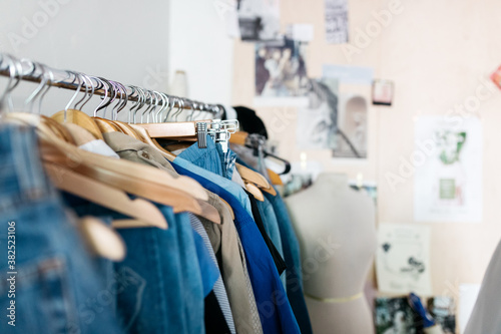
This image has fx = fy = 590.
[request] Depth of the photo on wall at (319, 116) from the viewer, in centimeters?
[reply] Somewhere near 264.7 centimeters.
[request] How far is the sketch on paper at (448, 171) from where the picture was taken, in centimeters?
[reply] I'd estimate 261.8 centimeters.
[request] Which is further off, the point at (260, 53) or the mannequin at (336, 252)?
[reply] The point at (260, 53) is deeper.
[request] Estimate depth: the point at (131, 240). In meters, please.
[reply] Maybe 1.173 meters.
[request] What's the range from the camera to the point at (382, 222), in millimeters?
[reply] Roughly 2635 millimeters.
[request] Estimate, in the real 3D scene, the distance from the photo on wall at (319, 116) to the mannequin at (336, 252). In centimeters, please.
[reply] Close to 77.4 centimeters.
